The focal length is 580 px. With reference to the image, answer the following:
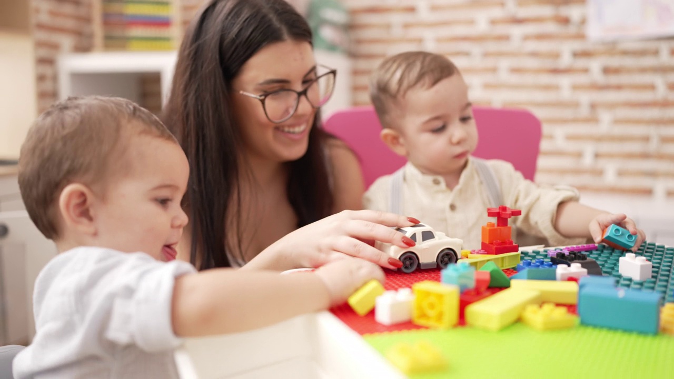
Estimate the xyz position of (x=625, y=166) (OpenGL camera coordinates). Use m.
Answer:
(1.28, 0.10, -2.55)

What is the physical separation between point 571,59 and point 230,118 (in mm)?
1896

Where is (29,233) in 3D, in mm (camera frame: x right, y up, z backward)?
(-701, -101, -1312)

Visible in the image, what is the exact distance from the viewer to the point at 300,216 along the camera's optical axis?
1449 mm

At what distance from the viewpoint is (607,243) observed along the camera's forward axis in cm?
87

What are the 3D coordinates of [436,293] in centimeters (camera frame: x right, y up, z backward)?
(10, -10, -55)

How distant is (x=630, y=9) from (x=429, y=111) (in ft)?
5.39

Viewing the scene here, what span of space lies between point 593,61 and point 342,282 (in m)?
2.31

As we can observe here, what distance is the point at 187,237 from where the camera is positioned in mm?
1232

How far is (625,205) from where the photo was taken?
7.41ft

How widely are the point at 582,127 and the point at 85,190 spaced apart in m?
2.38

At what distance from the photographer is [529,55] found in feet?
8.66

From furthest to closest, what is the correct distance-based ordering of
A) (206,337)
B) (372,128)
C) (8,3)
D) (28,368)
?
(8,3) > (372,128) > (28,368) > (206,337)

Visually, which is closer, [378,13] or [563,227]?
[563,227]

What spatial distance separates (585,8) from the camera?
8.23ft

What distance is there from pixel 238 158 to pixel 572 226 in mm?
717

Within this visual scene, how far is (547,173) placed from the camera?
8.78 feet

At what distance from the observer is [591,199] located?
245 cm

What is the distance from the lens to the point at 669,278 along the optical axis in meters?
0.68

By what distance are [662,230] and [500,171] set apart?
0.98 m

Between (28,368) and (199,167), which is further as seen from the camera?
(199,167)

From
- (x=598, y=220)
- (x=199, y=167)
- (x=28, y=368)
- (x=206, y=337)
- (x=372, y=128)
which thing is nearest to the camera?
(x=206, y=337)
